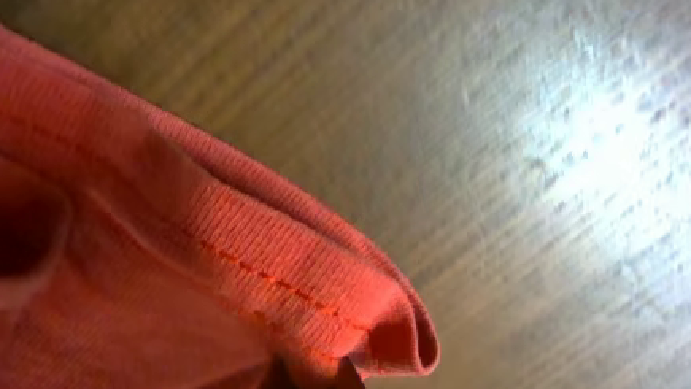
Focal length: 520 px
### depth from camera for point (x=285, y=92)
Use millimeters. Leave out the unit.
77

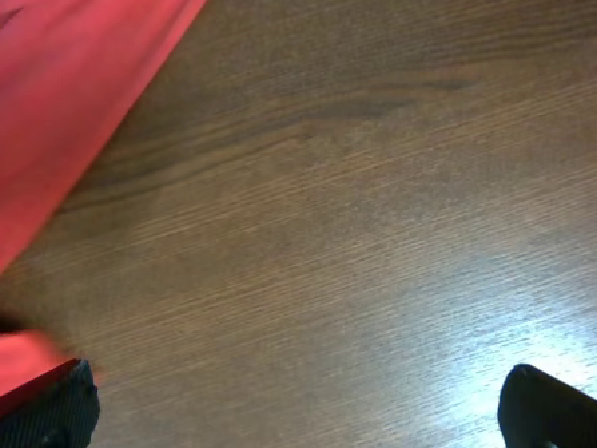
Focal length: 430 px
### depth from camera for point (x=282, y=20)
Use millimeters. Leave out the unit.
255

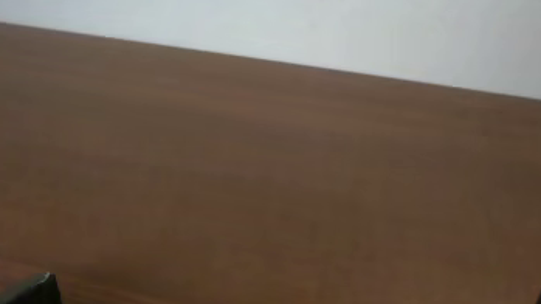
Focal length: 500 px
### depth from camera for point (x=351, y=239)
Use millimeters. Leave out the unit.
368

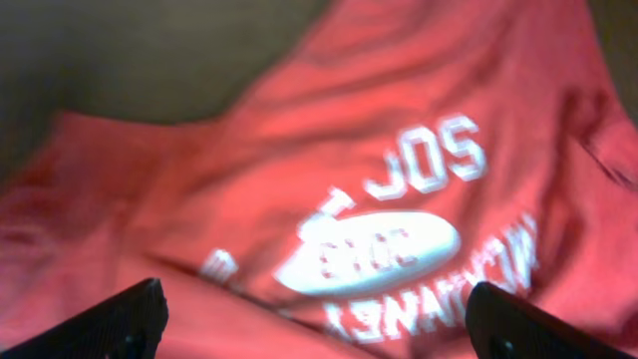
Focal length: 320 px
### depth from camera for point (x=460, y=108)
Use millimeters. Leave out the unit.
285

